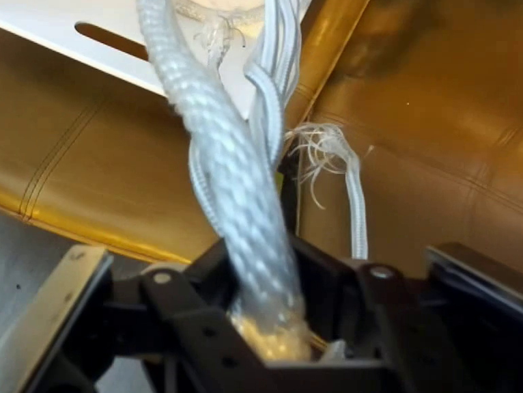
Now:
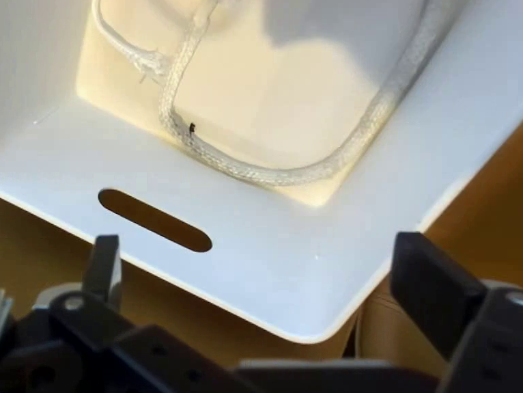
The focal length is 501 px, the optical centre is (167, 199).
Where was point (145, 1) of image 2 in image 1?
out of view
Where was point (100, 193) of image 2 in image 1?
[76, 24]
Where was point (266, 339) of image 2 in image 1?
hidden
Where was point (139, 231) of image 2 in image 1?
[107, 49]
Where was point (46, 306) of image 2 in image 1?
on the gripper
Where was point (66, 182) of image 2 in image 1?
[48, 15]
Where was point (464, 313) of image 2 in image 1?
on the gripper
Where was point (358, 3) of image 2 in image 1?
out of view
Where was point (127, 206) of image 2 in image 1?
[98, 35]
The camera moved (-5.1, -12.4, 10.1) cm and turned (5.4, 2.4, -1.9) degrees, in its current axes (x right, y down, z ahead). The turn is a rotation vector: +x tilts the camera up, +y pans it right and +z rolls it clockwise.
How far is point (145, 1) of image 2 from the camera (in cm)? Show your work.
Match in image 1: out of view, so can't triangulate
Depth ≈ 42.1 cm
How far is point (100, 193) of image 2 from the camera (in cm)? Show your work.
Match in image 1: (76, 24)
Lens distortion: small
Corrected for the turn = (76, 24) rotated by (-5.4, -2.4, 1.9) degrees = (62, 71)
Shift in y = 71 - 193 = -122 px
Pixels from centre = 71 - 199 = -128 px
Depth = (focal length × move down - pixels from centre × move ahead) / shift = (501 × (-12.4) - (-128) × 10.1) / (-122) = (-6212.4 - (-1292.8)) / (-122) = -4919.6 / (-122) = 40.3 cm
